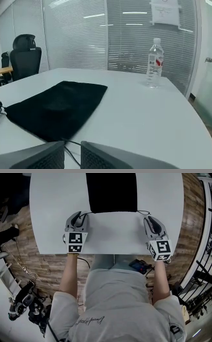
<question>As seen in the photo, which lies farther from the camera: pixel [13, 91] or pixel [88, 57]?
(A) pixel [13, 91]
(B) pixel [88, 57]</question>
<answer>B</answer>
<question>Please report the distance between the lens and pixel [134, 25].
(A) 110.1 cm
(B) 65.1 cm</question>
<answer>A</answer>
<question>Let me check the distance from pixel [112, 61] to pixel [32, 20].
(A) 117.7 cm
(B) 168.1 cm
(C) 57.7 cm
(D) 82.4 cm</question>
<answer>B</answer>
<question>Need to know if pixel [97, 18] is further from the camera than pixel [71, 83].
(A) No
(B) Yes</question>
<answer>B</answer>
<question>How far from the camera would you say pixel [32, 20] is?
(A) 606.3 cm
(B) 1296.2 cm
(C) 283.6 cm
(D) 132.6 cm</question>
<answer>D</answer>
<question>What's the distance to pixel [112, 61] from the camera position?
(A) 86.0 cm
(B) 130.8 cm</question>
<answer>B</answer>
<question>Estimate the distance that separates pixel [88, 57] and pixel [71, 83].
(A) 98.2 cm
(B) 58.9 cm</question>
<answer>A</answer>
